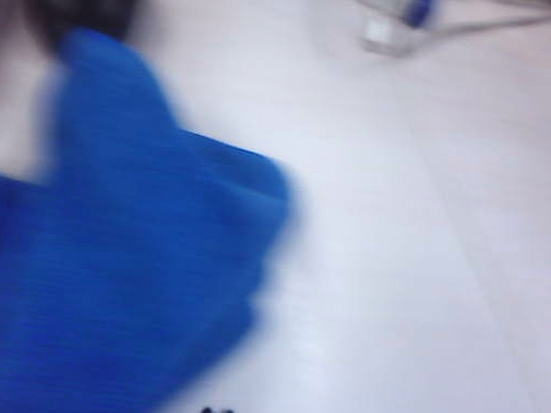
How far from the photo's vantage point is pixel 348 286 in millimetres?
247

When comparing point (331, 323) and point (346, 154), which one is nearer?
point (331, 323)

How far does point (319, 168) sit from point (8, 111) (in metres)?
0.169

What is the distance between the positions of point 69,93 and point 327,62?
0.771 feet

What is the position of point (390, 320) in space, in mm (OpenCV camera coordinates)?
(56, 56, 241)

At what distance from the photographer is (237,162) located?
0.249m

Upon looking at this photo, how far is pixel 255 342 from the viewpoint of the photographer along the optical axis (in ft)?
0.692

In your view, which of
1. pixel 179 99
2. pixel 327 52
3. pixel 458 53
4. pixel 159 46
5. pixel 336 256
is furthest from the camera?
pixel 458 53

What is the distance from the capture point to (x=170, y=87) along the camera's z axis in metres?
0.299

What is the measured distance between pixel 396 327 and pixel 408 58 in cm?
26.2

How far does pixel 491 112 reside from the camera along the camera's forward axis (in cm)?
40.6

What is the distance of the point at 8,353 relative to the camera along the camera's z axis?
5.86 inches

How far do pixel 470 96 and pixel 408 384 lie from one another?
275 millimetres

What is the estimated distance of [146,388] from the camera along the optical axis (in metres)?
0.158

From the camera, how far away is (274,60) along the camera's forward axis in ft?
1.159

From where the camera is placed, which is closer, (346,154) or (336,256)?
(336,256)

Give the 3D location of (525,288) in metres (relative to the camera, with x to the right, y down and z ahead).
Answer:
(0.142, 0.047, 0.286)

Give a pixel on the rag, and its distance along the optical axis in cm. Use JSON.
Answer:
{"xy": [94, 316], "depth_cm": 16.1}
